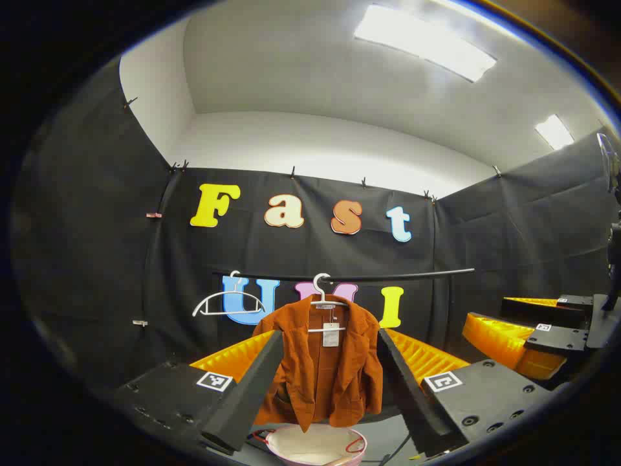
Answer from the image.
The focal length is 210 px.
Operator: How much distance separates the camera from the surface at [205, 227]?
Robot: Its depth is about 114 centimeters.
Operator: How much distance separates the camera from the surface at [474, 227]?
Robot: Its depth is about 95 centimeters.
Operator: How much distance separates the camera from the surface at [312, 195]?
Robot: Its depth is about 132 centimeters.
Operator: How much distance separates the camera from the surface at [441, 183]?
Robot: Its depth is about 199 centimeters.
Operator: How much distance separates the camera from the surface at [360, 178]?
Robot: Its depth is about 145 centimeters.
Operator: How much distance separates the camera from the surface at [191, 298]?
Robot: Its depth is about 98 centimeters.
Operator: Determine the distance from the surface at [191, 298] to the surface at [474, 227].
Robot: Somewhere around 172 centimeters.
